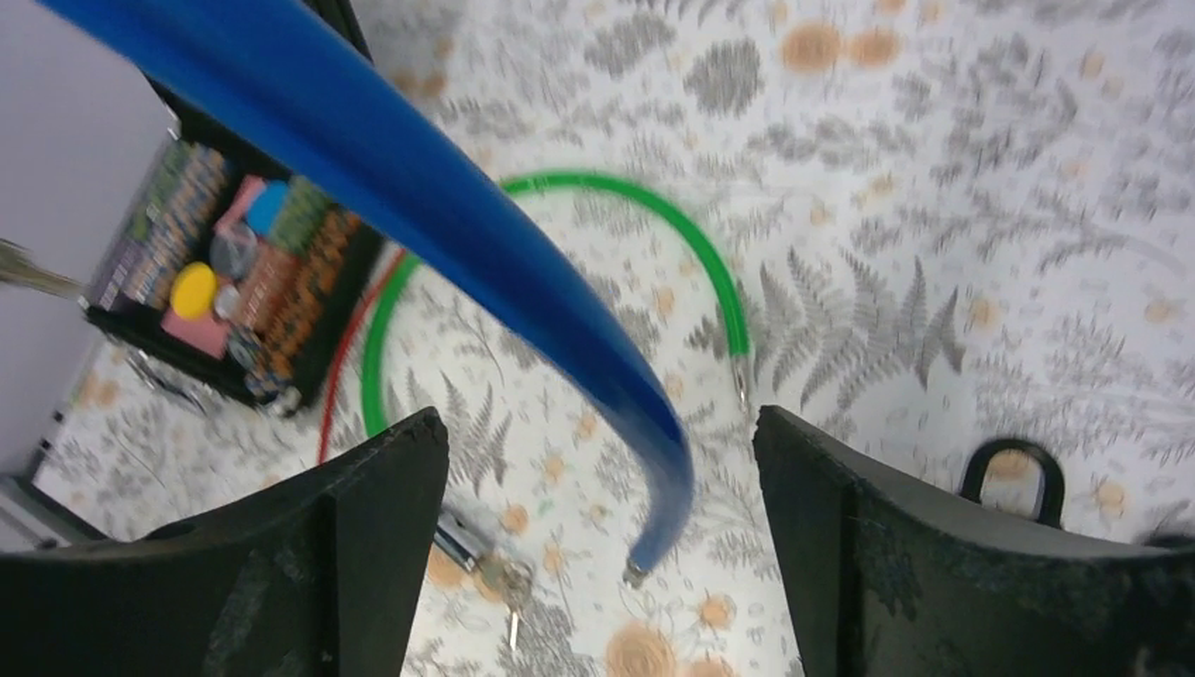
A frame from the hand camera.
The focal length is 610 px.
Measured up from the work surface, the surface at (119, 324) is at 1.6 inches.
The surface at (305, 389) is 0.8 inches above the work surface.
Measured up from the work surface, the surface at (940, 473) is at 0.0 inches.
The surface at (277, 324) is 1.5 inches above the work surface.
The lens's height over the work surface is 14.6 inches.
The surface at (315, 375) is 0.7 inches above the work surface.
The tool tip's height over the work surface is 9.1 inches.
